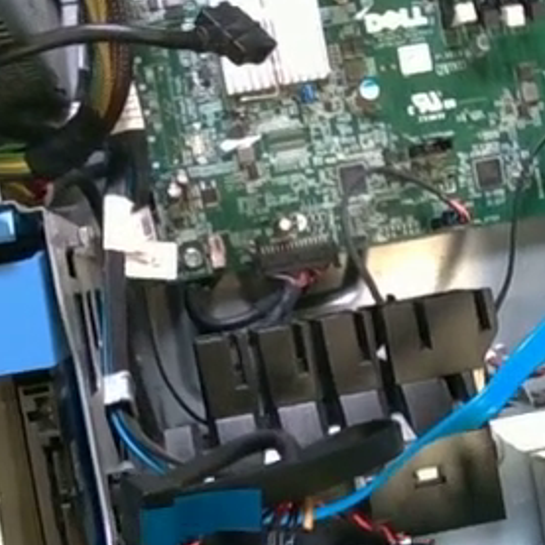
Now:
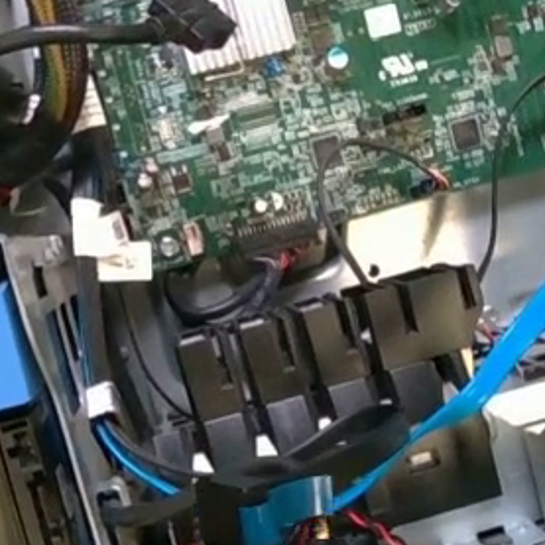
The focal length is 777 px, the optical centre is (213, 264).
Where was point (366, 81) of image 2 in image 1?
[395, 115]
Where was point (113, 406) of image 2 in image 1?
[128, 394]
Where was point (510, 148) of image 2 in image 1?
[531, 190]
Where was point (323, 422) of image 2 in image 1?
[333, 429]
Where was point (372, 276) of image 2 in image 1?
[388, 301]
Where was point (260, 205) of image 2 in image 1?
[285, 224]
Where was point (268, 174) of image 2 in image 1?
[294, 195]
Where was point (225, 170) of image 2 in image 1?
[252, 188]
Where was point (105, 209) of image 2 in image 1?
[136, 207]
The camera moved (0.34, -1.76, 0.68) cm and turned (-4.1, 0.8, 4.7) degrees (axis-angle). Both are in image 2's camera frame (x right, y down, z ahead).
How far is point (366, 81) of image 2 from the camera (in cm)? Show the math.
In image 1: (395, 115)
Lens distortion: small
With the camera's turn undone = (395, 115) rotated by (4.1, -0.8, -4.7) degrees = (371, 43)
Disparity in y = 43 - 81 = -38 px
Pixels from centre = 43 - 264 = -221 px
Depth = (focal length · move down - pixels from centre · move ahead) / disparity = (777 · (-1.76) - (-221) · 0.68) / (-38) = (-1367.52 - (-150.28)) / (-38) = -1217.24 / (-38) = 32.0 cm
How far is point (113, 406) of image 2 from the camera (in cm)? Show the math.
In image 1: (128, 394)
Lens distortion: small
With the camera's turn undone = (128, 394) rotated by (4.1, -0.8, -4.7) degrees = (126, 345)
Disparity in y = 345 - 406 = -61 px
Pixels from centre = 345 - 264 = 81 px
Depth = (focal length · move down - pixels from centre · move ahead) / disparity = (777 · (-1.76) - 81 · 0.68) / (-61) = (-1367.52 - 55.08) / (-61) = -1422.6 / (-61) = 23.3 cm
